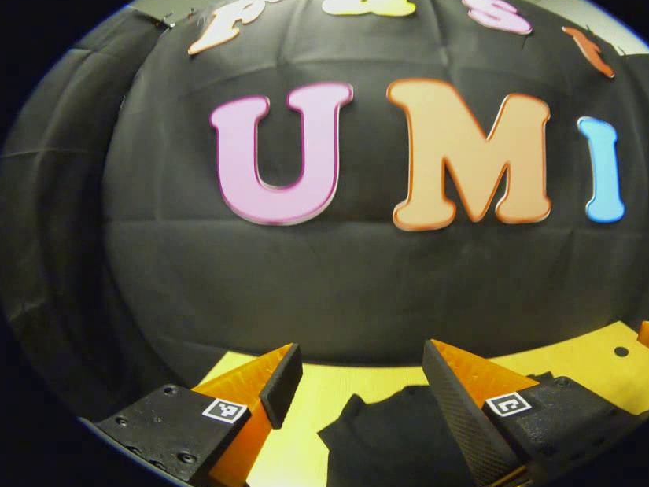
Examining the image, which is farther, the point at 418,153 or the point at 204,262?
the point at 204,262

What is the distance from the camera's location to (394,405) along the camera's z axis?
0.33m

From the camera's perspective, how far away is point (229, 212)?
0.50 metres

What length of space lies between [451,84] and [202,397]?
584mm

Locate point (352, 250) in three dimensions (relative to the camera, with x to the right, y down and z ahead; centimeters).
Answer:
(5.2, 1.5, 45.7)

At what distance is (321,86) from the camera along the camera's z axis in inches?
15.85

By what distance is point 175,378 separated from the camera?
2.098 ft

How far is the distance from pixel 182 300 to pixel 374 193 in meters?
0.55

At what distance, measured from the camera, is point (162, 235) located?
54.1 cm

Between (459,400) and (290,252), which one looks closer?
(459,400)

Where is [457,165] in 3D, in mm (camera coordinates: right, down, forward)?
(233, -159, 379)

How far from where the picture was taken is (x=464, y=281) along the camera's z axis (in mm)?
426

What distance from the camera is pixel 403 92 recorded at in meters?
0.36

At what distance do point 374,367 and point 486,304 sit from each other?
0.30 metres

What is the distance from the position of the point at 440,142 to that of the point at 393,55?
253mm

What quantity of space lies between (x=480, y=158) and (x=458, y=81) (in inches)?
7.79

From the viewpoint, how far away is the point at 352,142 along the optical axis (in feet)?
1.36

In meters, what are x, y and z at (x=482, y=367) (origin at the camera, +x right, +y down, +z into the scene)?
(0.070, 0.067, 0.085)

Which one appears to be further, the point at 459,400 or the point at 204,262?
the point at 204,262

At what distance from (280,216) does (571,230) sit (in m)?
0.63

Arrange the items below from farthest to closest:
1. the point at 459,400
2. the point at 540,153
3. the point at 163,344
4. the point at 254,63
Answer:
the point at 163,344
the point at 254,63
the point at 540,153
the point at 459,400

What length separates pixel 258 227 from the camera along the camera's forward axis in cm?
48.8

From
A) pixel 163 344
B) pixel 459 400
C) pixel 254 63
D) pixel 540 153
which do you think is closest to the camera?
pixel 459 400
